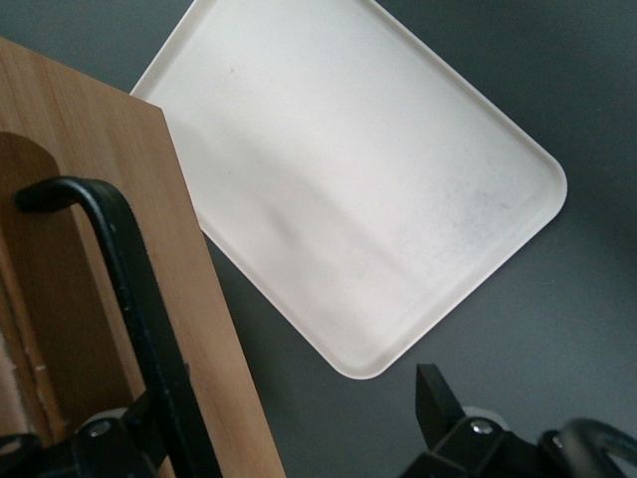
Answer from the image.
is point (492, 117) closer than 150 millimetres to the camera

No

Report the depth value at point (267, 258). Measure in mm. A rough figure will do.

388 millimetres

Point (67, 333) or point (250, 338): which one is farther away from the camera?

Point (250, 338)

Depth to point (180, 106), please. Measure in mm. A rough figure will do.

396 millimetres

